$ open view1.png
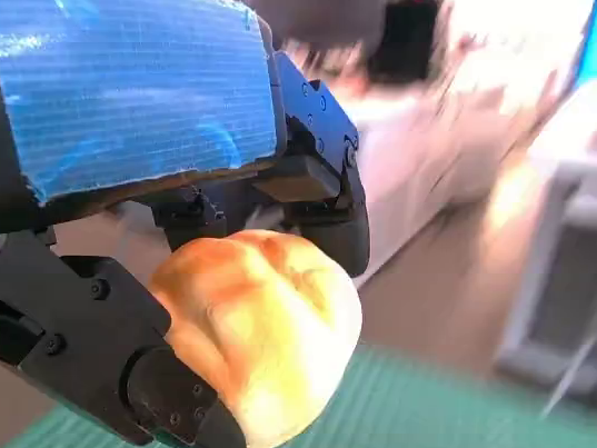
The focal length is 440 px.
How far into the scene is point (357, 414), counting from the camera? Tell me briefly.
The range from the camera to point (357, 414) is 0.28m.
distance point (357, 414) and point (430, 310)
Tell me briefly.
distance from point (357, 414) to point (430, 310) is roughly 1.49m
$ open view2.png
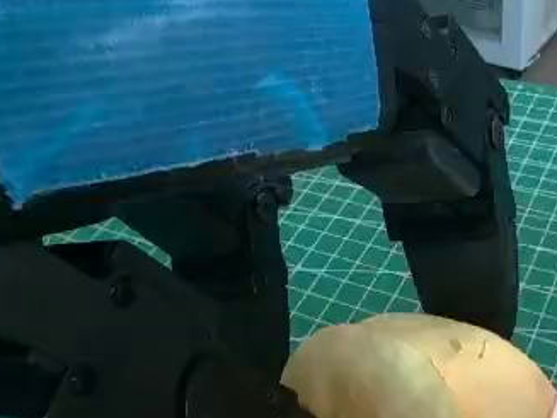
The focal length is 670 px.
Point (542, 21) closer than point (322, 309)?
nope
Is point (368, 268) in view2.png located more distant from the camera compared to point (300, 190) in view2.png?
nope
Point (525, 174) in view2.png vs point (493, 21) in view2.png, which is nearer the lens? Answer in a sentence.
Of point (525, 174) in view2.png and point (493, 21) in view2.png, the shallower in depth is point (525, 174) in view2.png.
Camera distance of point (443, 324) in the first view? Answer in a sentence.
Point (443, 324) in the first view lies at roughly 1.61m from the camera.
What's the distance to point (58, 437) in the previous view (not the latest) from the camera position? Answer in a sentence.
The z-distance from the camera to point (58, 437) in the previous view (not the latest) is 0.25m.
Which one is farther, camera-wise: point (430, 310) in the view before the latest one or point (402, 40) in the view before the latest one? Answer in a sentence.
Out of point (430, 310) in the view before the latest one and point (402, 40) in the view before the latest one, the one further from the camera is point (402, 40) in the view before the latest one.
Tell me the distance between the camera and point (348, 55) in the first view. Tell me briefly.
Point (348, 55) in the first view sits 1.84m from the camera.
